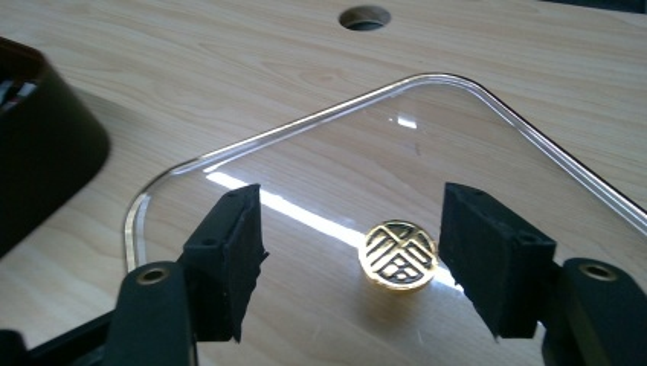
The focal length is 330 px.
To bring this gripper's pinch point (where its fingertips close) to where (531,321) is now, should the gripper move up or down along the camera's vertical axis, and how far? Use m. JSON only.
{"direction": "down", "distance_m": 0.023}

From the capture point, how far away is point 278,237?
0.602ft

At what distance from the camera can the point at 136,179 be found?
218mm

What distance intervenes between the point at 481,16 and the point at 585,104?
129 mm

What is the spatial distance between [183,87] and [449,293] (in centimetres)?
24.8

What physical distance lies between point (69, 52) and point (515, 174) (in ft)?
1.329

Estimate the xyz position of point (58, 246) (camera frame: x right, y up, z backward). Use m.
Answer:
(-0.154, -0.037, -0.192)

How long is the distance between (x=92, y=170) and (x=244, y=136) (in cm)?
10.2

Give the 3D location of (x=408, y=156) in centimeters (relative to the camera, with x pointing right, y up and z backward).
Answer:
(5.4, 1.7, -20.9)

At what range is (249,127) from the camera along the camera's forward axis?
238 mm

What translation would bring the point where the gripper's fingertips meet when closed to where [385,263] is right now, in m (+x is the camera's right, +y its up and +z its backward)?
(0.018, -0.029, -0.033)

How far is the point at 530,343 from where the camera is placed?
142 millimetres

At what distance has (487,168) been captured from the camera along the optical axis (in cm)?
19.9

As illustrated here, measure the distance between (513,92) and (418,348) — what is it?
191mm

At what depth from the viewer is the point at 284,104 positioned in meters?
0.250

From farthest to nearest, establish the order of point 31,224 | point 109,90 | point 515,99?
point 109,90, point 515,99, point 31,224

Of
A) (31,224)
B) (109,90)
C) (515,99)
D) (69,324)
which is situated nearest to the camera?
(69,324)

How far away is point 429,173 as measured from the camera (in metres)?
0.201

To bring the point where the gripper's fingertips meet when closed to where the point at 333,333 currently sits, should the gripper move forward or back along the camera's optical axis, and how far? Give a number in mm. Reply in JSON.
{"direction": "forward", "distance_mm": 39}

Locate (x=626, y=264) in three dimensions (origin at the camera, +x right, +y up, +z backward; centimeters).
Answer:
(14.6, -3.9, -15.9)

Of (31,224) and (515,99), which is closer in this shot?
(31,224)

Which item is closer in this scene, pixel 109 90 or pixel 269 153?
pixel 269 153

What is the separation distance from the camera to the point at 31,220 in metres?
0.195

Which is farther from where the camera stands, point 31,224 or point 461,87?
point 461,87

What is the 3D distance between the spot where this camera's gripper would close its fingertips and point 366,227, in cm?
7.4

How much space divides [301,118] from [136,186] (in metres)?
0.119

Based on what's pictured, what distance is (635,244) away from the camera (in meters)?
0.164
